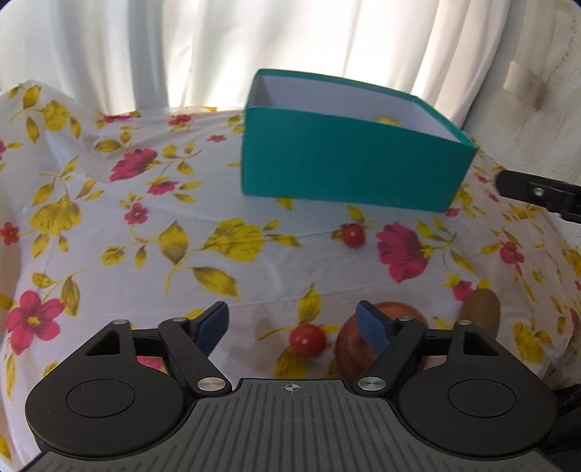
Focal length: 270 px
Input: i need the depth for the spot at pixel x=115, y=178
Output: 30.9 centimetres
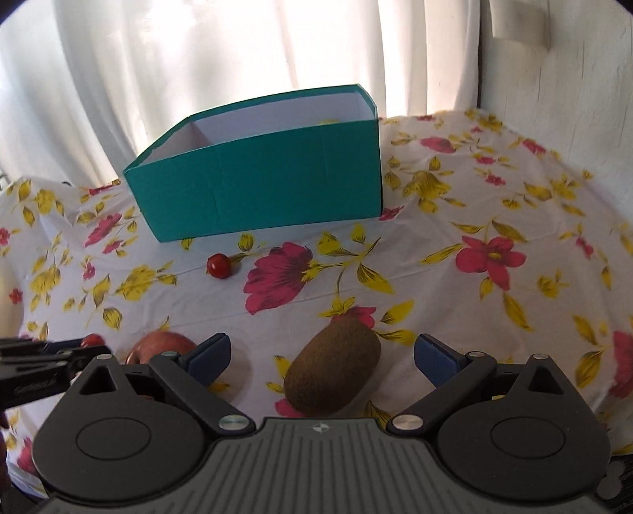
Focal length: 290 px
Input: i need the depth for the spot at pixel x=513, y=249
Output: 25.0 centimetres
